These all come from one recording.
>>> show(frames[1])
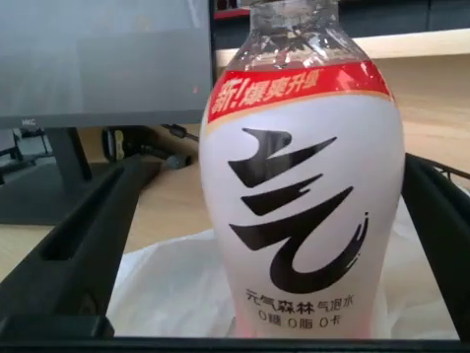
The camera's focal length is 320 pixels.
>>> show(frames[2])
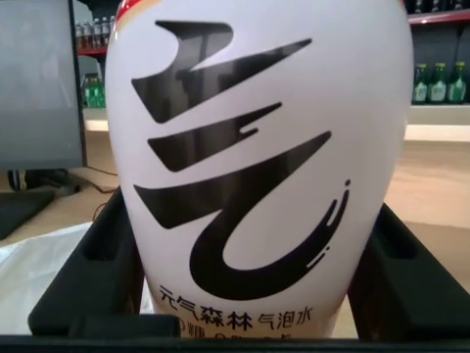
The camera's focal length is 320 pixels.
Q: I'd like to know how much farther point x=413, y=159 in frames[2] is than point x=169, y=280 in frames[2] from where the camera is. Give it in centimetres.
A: 42 cm
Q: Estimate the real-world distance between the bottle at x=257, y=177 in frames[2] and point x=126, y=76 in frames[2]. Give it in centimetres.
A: 3 cm
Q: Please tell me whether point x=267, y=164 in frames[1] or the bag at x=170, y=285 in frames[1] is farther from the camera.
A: The bag at x=170, y=285 in frames[1]
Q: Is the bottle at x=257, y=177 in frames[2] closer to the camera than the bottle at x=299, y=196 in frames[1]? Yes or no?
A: Yes
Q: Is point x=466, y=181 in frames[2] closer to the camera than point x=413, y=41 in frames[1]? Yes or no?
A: No
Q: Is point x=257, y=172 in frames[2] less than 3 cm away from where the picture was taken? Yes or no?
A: No
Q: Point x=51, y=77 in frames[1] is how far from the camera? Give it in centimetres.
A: 41 cm
